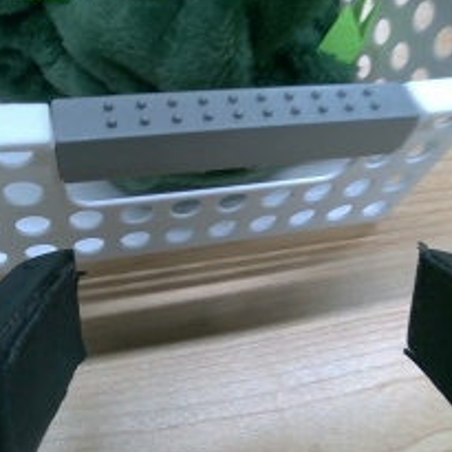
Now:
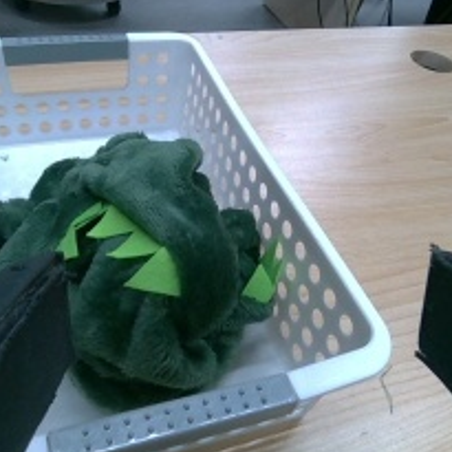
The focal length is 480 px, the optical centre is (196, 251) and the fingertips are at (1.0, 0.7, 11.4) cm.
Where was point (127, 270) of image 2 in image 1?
out of view
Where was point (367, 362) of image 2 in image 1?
out of view
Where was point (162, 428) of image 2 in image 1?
[225, 118]
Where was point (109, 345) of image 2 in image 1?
[144, 40]
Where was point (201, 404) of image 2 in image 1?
[283, 98]
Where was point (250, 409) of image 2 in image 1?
[354, 115]
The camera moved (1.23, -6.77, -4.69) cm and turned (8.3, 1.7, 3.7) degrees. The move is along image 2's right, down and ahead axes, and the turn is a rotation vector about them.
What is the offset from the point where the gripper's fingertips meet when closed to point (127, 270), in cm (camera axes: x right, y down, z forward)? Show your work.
Same point in image 1: out of view, so can't triangulate
Depth ~ 17.1 cm
Right of the camera = (x - centre x) * depth / focal length = (127 - 196) * 17.1 / 480 = -2.5 cm
Down from the camera = (y - centre y) * depth / focal length = (270 - 251) * 17.1 / 480 = 0.7 cm
Offset = (right, down, depth) - fingertips = (-2.5, 0.7, 17.1) - (1.0, 0.7, 11.4) = (-3.5, 0.0, 5.7) cm
Between the fingers? no
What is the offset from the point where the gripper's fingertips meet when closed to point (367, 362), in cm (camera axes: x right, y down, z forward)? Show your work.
Same point in image 1: out of view, so can't triangulate
Depth ~ 17.1 cm
Right of the camera = (x - centre x) * depth / focal length = (367 - 196) * 17.1 / 480 = 6.1 cm
Down from the camera = (y - centre y) * depth / focal length = (362 - 251) * 17.1 / 480 = 4.0 cm
Offset = (right, down, depth) - fingertips = (6.1, 4.0, 17.1) - (1.0, 0.7, 11.4) = (5.1, 3.3, 5.7) cm
Between the fingers? no
